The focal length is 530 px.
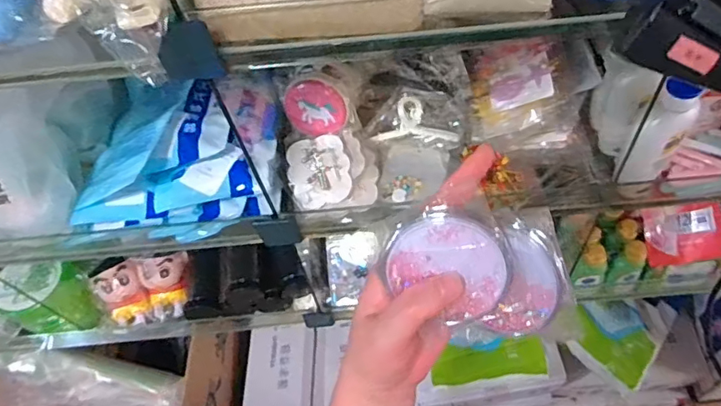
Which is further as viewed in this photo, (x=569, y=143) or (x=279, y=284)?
(x=279, y=284)

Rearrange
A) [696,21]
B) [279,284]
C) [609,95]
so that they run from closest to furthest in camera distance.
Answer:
[696,21]
[609,95]
[279,284]

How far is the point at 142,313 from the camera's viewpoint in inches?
32.72

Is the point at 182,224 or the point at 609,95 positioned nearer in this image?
the point at 609,95

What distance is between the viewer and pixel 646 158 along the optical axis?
0.506 meters

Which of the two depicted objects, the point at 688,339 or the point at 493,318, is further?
the point at 688,339

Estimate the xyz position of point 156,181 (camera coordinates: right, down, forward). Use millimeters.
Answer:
(-208, -22, 576)

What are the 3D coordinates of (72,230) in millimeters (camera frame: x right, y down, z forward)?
(-302, 29, 598)

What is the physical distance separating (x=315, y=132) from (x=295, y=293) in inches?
11.28

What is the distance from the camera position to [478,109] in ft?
1.980

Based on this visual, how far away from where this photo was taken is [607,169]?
58.1 centimetres

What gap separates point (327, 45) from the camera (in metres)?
0.401

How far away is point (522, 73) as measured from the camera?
0.566 m

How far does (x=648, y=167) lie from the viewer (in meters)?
0.510

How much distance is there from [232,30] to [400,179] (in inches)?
10.68

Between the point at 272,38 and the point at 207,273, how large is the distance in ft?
1.615

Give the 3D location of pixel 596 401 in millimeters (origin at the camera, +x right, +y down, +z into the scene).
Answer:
(501, 420, 1079)

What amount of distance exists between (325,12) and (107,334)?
2.199 ft

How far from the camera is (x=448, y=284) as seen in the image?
0.911 ft

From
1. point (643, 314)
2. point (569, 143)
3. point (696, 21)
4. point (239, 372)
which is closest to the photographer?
point (696, 21)

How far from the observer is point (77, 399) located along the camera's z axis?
3.080 feet

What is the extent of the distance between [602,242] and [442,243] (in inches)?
21.44

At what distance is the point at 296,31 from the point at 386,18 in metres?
0.065
